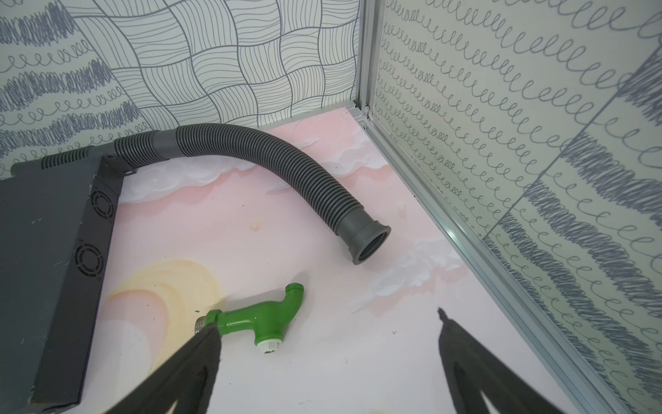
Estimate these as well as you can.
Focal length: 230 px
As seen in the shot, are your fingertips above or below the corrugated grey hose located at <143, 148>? below
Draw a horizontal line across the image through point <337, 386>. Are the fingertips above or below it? above
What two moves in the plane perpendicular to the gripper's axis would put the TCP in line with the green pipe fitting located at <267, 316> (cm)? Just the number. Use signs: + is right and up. -6.0, -10.5
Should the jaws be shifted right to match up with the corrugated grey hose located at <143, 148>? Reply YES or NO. NO
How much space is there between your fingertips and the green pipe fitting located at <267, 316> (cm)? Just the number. 15.2
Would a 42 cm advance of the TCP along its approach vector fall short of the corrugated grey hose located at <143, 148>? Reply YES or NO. NO
